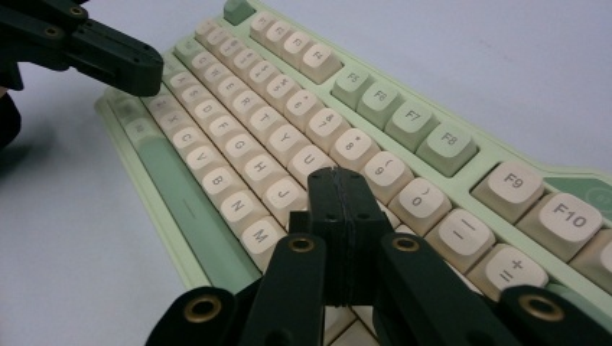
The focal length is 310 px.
How long would a straight line from the point at (573,198) to the point at (557,257) be (cm)? Just the number.

2.1

is the camera less than 50cm away from the point at (87,180)

Yes.

The point at (452,71) — depth (cm)? Just the number.

19.9

Could you estimate how far the point at (557,257) is from the camera (cm)? Just the number.

10.5

Work out how far the point at (378,189) is from the camera's viewpoint. [cm] Just the number.

12.9

